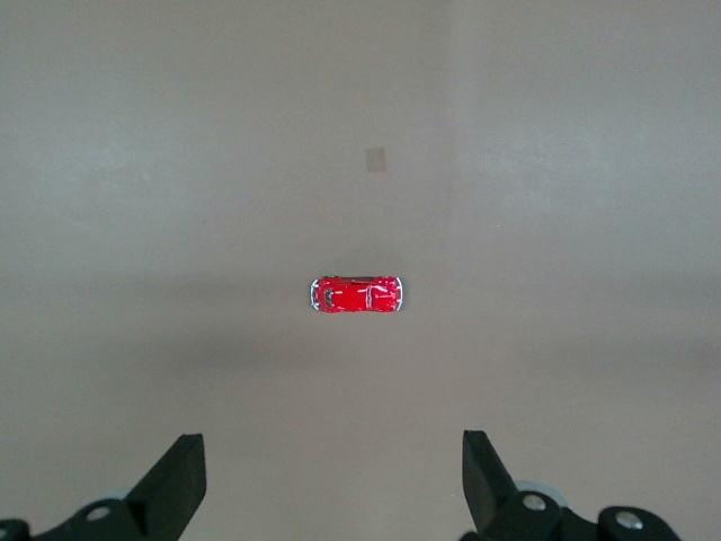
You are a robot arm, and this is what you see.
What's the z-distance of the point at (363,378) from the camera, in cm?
59.3 cm
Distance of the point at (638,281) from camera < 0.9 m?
yes
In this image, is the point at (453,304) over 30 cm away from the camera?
yes
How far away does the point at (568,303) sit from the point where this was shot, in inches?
22.5 in
